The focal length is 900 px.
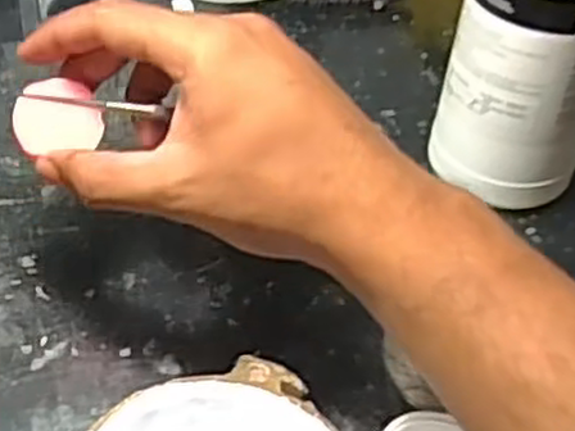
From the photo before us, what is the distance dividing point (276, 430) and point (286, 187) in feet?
0.29

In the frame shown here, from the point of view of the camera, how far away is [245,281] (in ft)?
1.34

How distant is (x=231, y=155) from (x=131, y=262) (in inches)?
5.06

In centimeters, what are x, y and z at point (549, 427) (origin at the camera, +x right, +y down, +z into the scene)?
(7.4, 6.1, 27.9)

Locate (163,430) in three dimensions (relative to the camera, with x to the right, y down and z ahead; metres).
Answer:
(-0.045, 0.077, 0.321)

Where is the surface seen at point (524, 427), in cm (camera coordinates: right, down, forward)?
(6.8, 6.2, 28.2)

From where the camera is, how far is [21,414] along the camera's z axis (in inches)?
13.78

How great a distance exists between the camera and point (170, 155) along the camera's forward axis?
12.17 inches

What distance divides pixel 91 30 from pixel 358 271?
0.425ft

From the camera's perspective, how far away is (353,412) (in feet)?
1.21

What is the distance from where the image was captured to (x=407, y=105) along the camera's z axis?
50.7 cm

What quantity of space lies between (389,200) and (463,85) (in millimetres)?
139

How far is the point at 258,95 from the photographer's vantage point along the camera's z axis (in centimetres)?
30.2

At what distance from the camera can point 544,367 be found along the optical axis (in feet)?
0.92

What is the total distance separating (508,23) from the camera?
0.39 metres

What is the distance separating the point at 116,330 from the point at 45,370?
0.04m

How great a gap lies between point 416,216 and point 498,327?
43 mm

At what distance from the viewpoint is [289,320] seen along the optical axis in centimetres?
39.7
